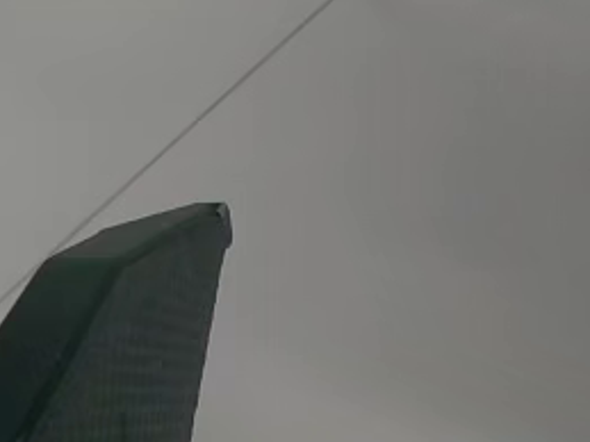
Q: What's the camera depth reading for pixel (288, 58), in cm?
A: ~28.4 cm
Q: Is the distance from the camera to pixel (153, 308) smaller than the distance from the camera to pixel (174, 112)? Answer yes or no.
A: Yes
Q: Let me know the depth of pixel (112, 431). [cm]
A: ~7.5 cm
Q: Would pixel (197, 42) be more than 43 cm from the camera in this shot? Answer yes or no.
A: No
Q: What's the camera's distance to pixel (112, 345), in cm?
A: ~7.5 cm
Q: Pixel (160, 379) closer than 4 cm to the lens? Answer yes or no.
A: No
